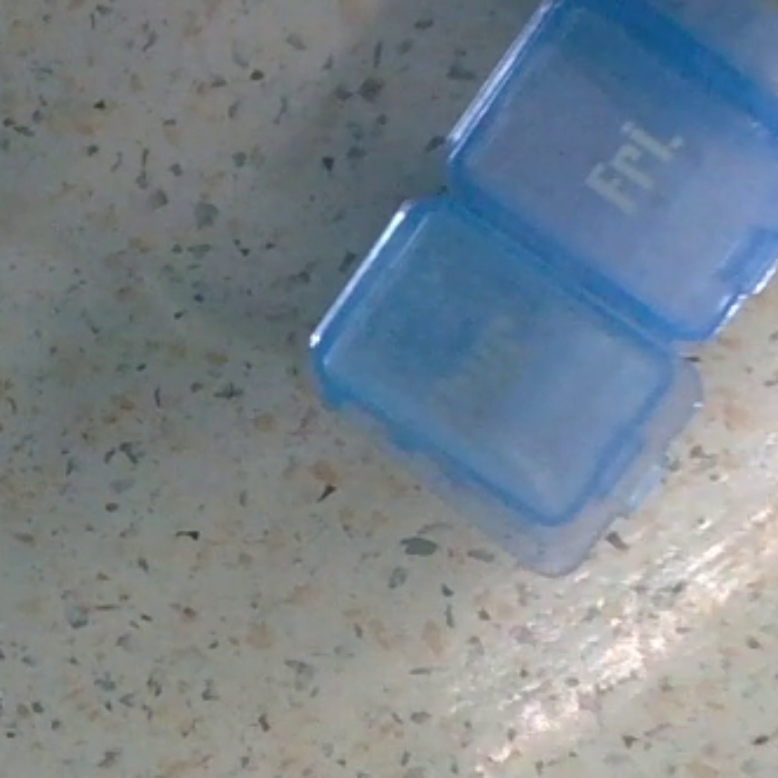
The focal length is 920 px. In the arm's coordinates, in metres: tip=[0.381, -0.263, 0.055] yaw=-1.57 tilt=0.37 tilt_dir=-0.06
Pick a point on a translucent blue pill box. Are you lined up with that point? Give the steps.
Translucent blue pill box: at (537, 410)
Going straight down, the gripper lands at: (370, 488)
Error right in the picture ≈ 0.020 m
Error up in the picture ≈ 0.017 m
Picture right, in the arm's axes = (cos(yaw), sin(yaw)) = (cos(-1.57), sin(-1.57)) = (0.001, -1.000)
Picture up, in the arm's axes = (-sin(yaw), cos(yaw)) = (1.000, 0.001)
Move = error right × picture right + error up × picture up = 0.020 × (0.001, -1.000) + 0.017 × (1.000, 0.001) = (0.017, -0.020) m
New position = tip + move = (0.381, -0.263) + (0.017, -0.020) = (0.398, -0.283) m
Distance to move = √(0.017² + (-0.020)²) = 0.026 m
Lined up (within 0.02 m)? 0.026 ≥ 0.02, so no
